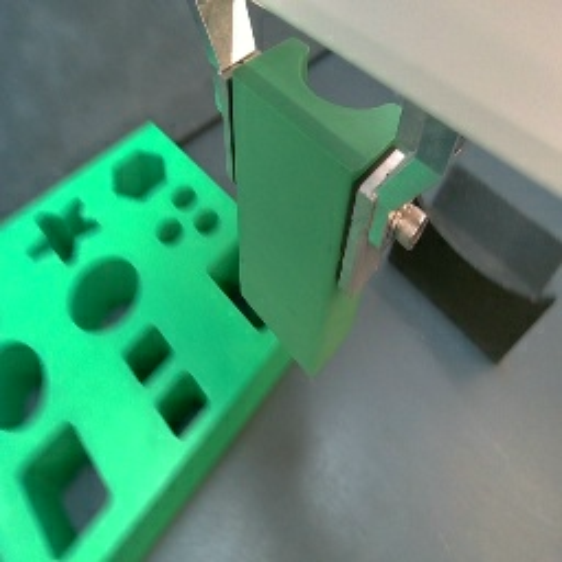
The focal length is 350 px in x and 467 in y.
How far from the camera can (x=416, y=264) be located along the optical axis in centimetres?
32.0

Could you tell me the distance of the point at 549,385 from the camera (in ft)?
0.943

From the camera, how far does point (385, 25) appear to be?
0.232 feet

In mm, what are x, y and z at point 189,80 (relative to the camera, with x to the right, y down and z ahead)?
(-103, -187, 419)

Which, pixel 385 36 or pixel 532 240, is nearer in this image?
pixel 385 36

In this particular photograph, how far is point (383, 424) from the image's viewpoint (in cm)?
27.1

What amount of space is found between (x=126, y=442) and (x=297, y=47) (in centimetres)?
19.3

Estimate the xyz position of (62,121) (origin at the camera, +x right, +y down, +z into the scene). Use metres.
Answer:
(-0.218, -0.125, 0.350)

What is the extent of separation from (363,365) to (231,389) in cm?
12.3

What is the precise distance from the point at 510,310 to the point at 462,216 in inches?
4.48

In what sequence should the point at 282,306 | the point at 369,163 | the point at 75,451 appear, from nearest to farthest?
1. the point at 369,163
2. the point at 282,306
3. the point at 75,451

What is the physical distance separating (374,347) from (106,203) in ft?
0.842

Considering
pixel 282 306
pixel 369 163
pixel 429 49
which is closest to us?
pixel 429 49

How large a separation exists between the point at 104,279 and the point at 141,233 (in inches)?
1.68

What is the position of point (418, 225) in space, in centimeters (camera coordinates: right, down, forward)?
(4.7, -1.4, 11.1)

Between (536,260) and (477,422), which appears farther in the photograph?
(536,260)

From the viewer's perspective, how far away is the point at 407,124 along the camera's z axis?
92 millimetres

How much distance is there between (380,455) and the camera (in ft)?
0.855

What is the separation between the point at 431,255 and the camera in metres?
0.301

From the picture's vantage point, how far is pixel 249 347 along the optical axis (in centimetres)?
24.5

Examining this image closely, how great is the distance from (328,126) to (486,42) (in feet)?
0.197

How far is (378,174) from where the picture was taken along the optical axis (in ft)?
0.357
